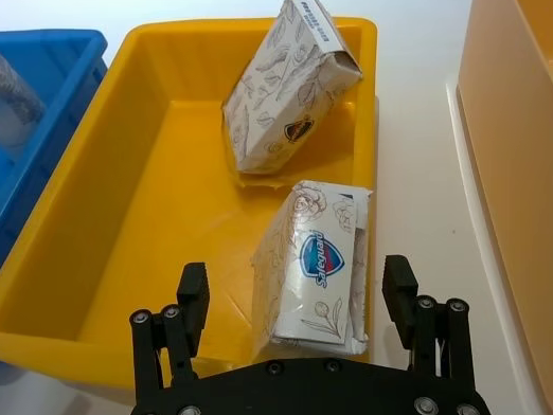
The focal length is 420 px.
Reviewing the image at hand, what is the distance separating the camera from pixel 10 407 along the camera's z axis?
0.237 metres

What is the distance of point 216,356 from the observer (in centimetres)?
23.8

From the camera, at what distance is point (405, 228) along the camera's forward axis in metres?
0.274

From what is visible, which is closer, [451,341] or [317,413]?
[317,413]

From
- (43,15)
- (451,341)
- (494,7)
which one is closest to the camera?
(451,341)

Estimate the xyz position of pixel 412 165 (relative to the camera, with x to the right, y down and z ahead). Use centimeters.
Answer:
(9.8, -3.0, 30.0)

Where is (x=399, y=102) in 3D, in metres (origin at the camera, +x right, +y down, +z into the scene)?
(0.100, -0.085, 0.335)

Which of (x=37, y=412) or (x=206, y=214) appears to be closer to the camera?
(x=37, y=412)

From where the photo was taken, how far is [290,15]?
0.253m

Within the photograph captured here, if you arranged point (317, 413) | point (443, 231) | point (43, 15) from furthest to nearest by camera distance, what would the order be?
point (43, 15)
point (443, 231)
point (317, 413)

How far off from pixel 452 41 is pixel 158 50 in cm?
25.3

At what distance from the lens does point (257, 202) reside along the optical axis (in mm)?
292

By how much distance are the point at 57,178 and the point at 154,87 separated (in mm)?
124

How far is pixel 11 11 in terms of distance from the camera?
1.559 ft

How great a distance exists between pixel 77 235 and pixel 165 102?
14.8 centimetres

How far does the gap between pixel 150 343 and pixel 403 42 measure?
340mm

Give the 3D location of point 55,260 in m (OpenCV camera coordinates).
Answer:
(-0.122, 0.030, 0.229)

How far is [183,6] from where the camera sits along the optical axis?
44.3 cm

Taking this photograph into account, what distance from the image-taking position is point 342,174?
297 mm

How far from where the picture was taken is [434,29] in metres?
0.379

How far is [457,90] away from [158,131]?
0.242 metres

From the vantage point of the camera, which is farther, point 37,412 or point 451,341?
point 37,412
